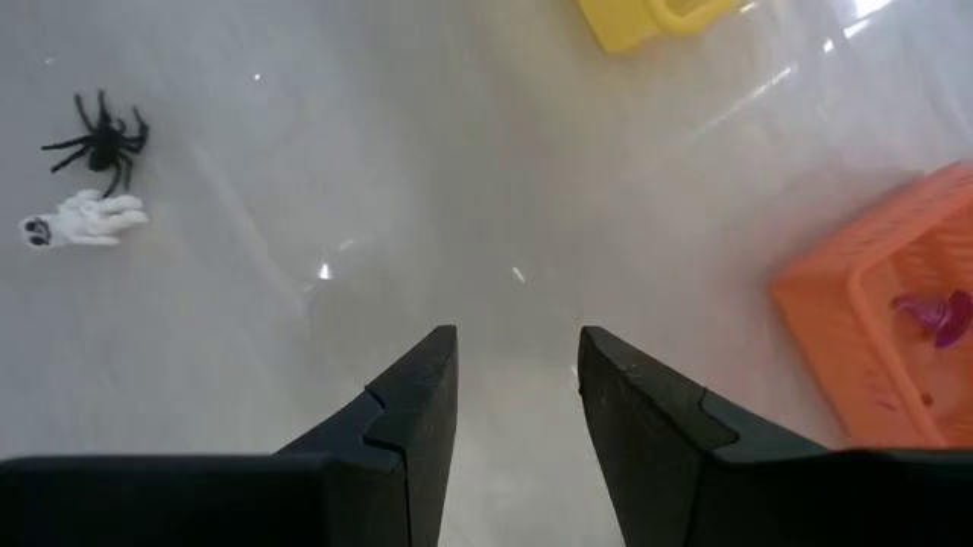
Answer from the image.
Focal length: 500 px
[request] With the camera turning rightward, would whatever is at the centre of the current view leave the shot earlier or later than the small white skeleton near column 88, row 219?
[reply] later
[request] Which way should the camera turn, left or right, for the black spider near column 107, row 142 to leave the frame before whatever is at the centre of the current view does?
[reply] right
